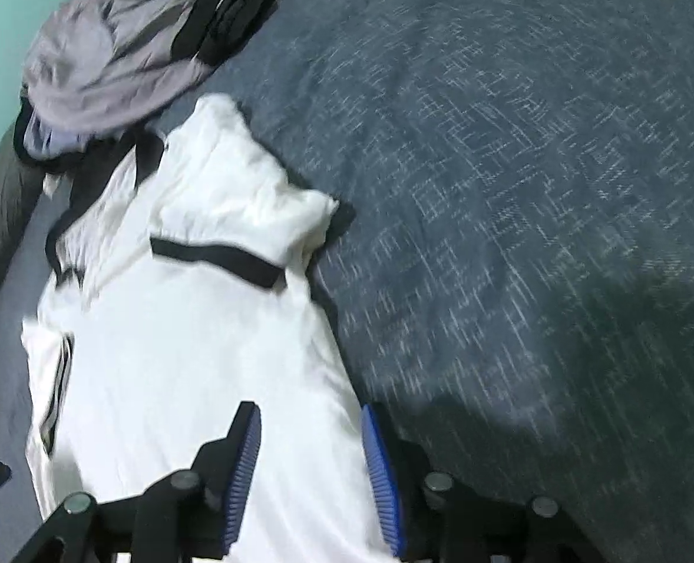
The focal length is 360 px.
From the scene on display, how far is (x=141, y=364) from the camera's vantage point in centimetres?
24.1

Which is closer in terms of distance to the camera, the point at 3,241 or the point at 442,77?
the point at 442,77

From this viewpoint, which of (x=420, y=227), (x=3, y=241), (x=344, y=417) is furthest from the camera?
(x=3, y=241)

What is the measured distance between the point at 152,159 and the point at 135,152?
0.036 m

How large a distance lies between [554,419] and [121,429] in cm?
29.2

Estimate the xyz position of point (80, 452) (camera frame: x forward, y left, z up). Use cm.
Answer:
(25.1, 25.7, -16.2)

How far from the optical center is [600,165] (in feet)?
0.468

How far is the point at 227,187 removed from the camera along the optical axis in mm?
235

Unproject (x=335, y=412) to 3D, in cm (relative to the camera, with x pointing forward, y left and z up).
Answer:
(16.2, 0.5, -6.2)

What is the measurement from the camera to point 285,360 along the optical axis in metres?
0.182

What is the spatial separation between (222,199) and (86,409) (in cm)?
24.2

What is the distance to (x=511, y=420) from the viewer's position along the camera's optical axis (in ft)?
0.434

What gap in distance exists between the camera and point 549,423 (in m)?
0.122

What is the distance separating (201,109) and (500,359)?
312mm

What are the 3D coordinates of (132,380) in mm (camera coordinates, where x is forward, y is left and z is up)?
(241, 168, -76)

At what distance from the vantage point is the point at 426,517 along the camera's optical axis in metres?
0.065

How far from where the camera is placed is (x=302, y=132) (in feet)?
0.822

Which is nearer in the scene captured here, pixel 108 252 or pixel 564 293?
pixel 564 293

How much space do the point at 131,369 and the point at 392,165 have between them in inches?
9.62

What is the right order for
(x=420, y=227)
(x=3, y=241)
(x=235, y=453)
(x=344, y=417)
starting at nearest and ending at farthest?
(x=235, y=453) → (x=344, y=417) → (x=420, y=227) → (x=3, y=241)

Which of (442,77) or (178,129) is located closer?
(442,77)

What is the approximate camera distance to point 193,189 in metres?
0.261

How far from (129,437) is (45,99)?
0.614 meters
